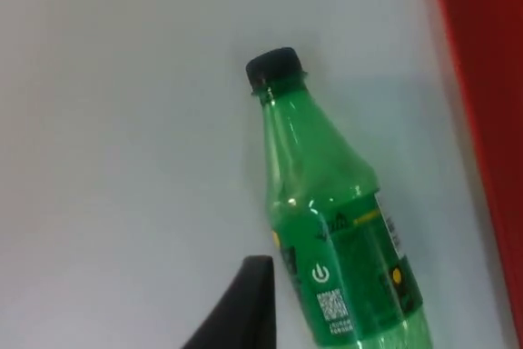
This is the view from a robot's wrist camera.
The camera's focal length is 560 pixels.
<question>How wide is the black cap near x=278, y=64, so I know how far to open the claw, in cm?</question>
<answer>1.6 centimetres.</answer>
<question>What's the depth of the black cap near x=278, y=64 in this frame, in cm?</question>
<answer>28.3 centimetres.</answer>
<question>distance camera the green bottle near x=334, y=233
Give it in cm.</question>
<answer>25.5 centimetres.</answer>
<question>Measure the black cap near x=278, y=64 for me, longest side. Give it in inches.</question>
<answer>1.1 inches.</answer>
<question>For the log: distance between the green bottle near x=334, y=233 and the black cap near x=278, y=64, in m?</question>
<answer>0.090 metres.</answer>
